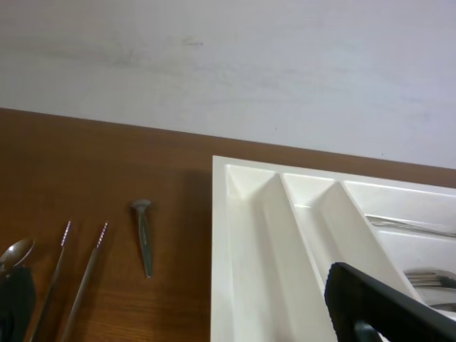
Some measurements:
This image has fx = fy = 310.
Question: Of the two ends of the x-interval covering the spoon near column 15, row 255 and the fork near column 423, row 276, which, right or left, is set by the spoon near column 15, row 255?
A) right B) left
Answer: B

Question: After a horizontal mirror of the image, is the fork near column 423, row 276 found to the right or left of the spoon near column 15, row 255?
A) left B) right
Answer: A

